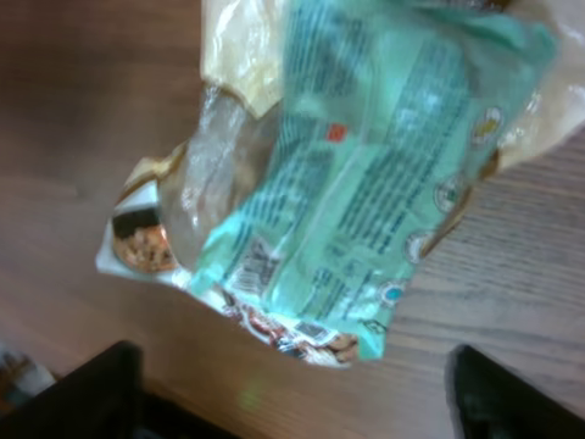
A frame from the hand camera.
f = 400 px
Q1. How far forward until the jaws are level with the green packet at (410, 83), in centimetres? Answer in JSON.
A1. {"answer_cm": 3.7}

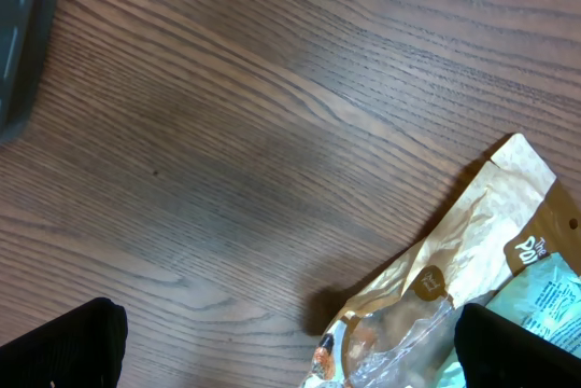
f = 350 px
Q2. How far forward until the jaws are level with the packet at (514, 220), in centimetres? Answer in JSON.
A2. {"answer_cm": 11.9}

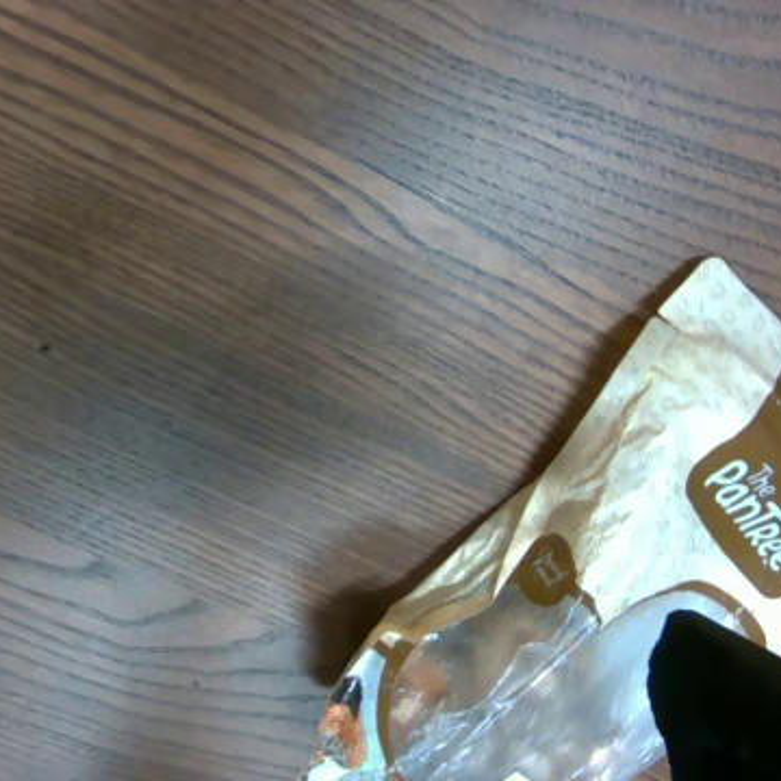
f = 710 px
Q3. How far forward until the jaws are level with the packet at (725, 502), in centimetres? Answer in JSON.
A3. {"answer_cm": 11.8}

